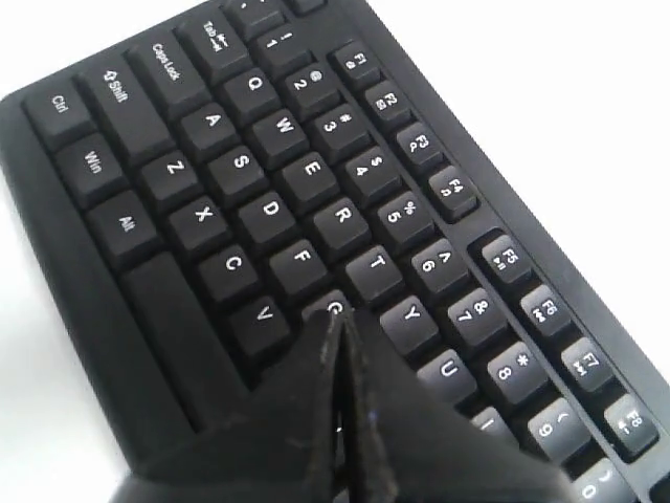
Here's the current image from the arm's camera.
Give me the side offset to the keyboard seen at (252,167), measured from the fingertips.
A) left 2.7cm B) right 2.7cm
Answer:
A) left 2.7cm
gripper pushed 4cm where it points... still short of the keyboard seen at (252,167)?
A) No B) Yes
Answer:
B) Yes
